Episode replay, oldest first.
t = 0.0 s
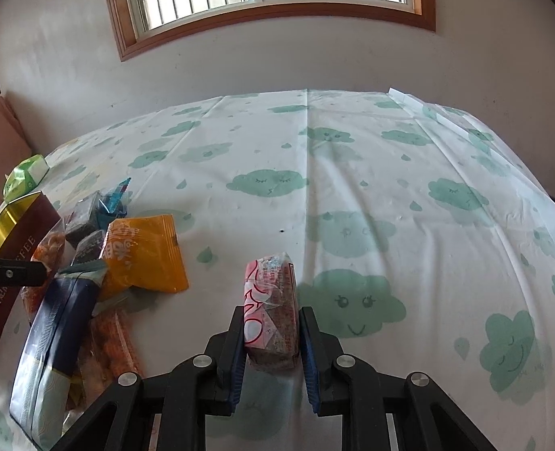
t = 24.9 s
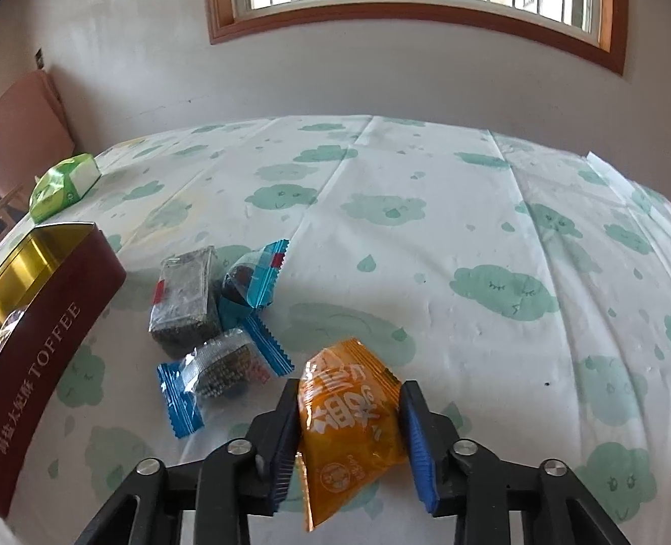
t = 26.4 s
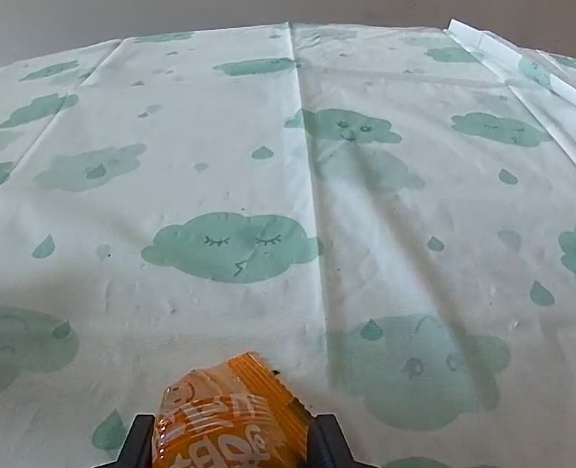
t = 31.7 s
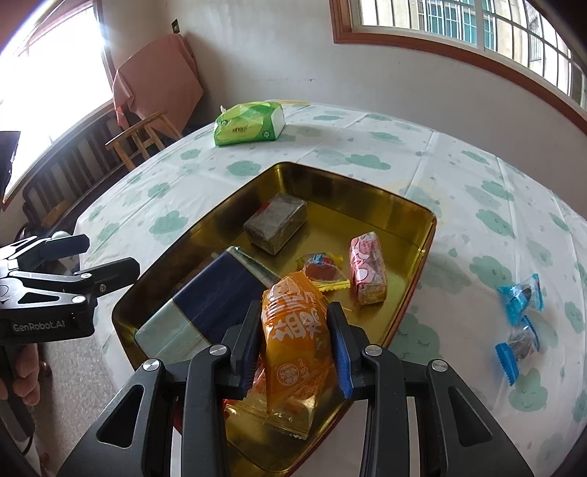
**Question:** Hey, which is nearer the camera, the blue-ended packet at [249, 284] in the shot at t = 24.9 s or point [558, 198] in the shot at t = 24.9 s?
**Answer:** the blue-ended packet at [249, 284] in the shot at t = 24.9 s

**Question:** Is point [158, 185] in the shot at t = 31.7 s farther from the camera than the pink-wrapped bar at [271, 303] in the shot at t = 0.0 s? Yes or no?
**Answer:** yes

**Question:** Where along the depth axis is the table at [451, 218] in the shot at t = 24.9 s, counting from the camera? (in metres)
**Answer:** around 0.227 m

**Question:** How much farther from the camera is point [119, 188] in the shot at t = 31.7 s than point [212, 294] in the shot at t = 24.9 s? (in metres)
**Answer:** 0.256 m

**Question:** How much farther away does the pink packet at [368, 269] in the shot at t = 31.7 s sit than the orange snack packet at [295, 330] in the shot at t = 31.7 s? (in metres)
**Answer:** around 0.064 m

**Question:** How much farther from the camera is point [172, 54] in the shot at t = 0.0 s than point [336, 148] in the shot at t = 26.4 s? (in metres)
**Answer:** 0.693 m

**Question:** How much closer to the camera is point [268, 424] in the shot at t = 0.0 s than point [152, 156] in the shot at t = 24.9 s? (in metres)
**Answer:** 0.357 m

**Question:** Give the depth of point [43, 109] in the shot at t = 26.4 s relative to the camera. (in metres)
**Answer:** around 0.323 m

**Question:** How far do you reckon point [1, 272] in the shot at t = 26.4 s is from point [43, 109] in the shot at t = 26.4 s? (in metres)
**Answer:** around 0.197 m

